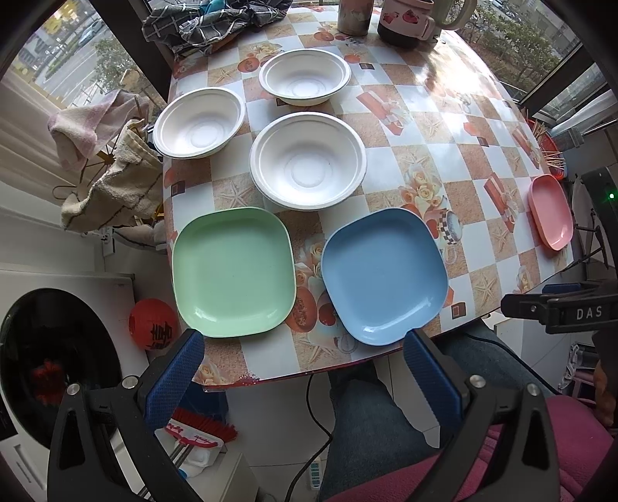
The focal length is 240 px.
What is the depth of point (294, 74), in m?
0.253
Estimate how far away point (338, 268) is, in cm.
22.8
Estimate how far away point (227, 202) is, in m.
0.238
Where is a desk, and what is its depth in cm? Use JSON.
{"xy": [443, 127], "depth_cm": 24.0}
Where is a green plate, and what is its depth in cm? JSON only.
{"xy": [233, 270], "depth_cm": 23.0}
